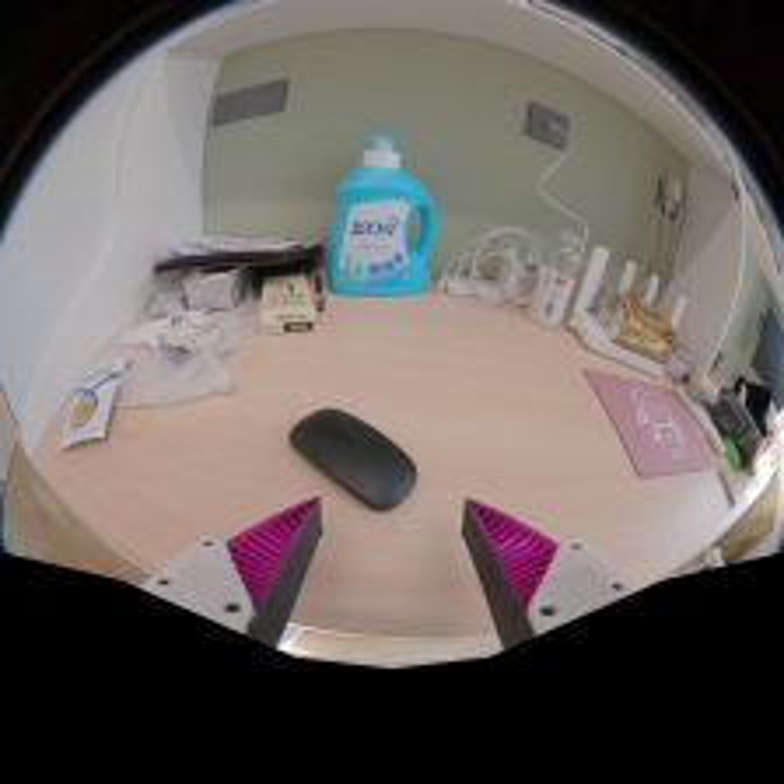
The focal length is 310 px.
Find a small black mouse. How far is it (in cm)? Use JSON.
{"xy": [341, 446], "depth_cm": 23.4}
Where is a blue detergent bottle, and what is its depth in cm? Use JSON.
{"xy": [369, 250], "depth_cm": 44.5}
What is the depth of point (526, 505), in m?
0.230
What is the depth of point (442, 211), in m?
0.507
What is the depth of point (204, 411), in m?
0.266
